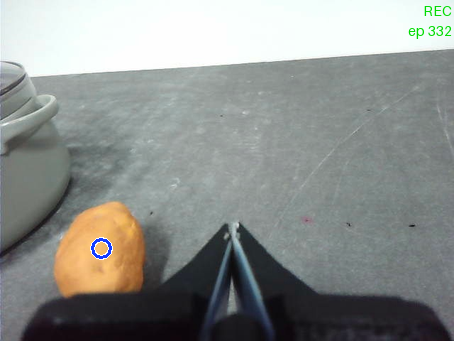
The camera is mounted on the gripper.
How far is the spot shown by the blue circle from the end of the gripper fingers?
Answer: 13.4 cm away.
